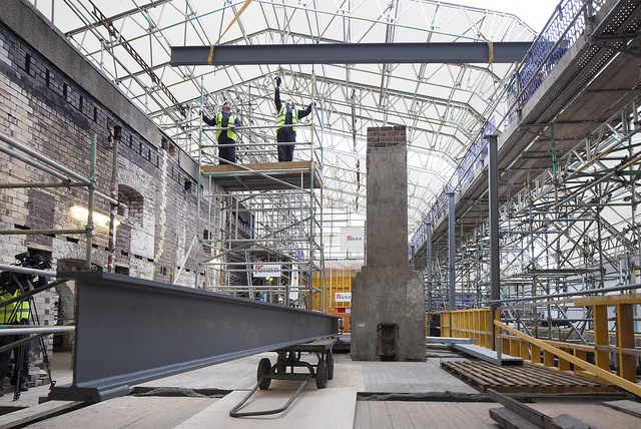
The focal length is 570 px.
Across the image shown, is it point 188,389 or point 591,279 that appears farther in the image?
point 591,279

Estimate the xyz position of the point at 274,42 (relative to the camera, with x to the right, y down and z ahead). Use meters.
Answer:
(-1.82, -6.85, 22.59)

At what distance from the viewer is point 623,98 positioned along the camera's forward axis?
10.7 m

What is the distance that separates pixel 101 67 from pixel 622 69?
1161cm

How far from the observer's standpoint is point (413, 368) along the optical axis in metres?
9.76

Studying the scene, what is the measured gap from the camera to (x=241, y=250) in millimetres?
10953

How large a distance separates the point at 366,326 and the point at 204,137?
18.0 metres

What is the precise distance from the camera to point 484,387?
6852 mm

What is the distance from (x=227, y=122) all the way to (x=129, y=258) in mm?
3686

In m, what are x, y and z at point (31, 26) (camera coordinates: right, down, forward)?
(-4.34, -2.82, 8.51)

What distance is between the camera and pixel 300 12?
65.6 feet

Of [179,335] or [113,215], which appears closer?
[179,335]

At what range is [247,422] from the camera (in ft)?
17.9

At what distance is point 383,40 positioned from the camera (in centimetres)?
2088

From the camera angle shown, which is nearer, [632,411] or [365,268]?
[632,411]

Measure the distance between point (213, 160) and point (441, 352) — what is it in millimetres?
13330

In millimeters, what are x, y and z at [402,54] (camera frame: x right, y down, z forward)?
(1962, -3840, 13625)

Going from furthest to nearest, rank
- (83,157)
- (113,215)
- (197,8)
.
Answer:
1. (197,8)
2. (83,157)
3. (113,215)

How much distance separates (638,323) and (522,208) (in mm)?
4679

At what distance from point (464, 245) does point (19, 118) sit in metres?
22.5

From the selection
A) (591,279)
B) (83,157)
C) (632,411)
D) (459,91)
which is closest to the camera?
(632,411)

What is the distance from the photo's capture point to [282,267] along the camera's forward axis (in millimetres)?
21141

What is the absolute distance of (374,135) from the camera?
11.8 meters
